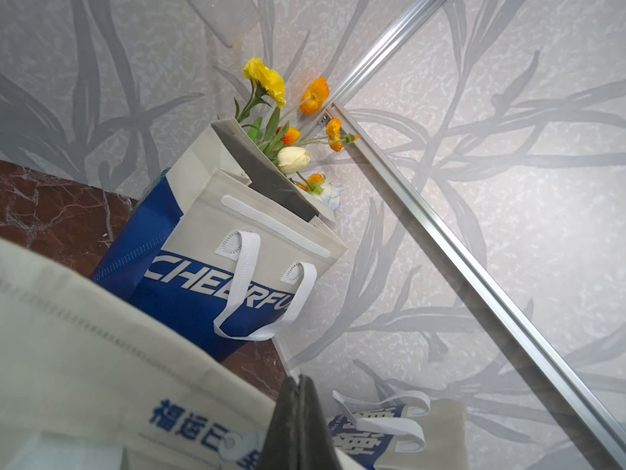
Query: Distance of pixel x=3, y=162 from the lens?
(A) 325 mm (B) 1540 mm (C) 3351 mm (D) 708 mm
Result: (A) 325 mm
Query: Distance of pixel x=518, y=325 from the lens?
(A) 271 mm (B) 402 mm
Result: (B) 402 mm
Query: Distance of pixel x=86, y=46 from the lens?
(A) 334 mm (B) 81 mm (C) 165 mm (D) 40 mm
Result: (A) 334 mm
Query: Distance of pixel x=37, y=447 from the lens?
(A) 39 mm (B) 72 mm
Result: (B) 72 mm
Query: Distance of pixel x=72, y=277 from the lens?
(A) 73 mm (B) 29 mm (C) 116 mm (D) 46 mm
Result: (A) 73 mm
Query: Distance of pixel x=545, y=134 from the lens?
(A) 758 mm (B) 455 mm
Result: (B) 455 mm
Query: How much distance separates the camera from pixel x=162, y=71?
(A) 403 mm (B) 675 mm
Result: (A) 403 mm
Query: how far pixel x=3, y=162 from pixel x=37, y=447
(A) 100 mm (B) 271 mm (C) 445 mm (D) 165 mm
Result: (C) 445 mm
